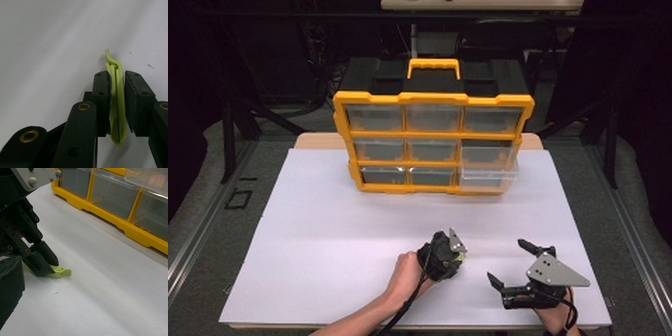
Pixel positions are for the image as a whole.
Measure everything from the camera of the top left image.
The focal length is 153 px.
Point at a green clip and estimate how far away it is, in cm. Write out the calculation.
Pixel: (117, 105)
Edge pixels: (113, 59), (120, 146)
Size in pixels = √((120 - 113)² + (146 - 59)²) = 87 px
Real size ≈ 5.8 cm
Distance = focal length · real size / size in pixels = 153 · 5.8 / 87 = 10.2 cm
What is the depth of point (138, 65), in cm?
12.0
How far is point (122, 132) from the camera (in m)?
0.095
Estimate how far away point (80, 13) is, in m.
0.137
